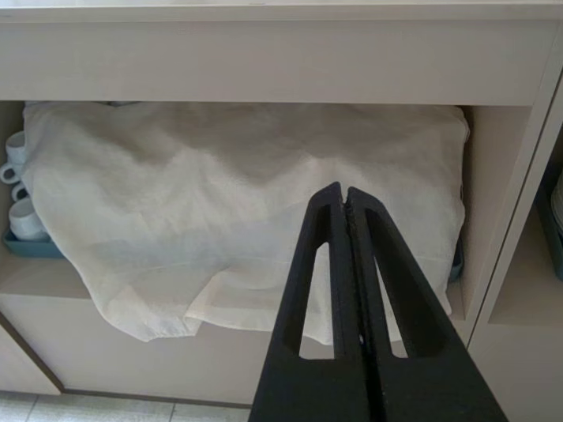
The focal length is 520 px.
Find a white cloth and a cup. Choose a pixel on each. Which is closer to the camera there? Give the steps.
White cloth: at (174, 184), depth ≈ 79.6 cm
Cup: at (24, 220), depth ≈ 89.0 cm
Compare the depths: 79.6 < 89.0
Closer: white cloth
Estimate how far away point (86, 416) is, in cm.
112.3
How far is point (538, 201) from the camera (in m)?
0.946
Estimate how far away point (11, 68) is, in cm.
53.7
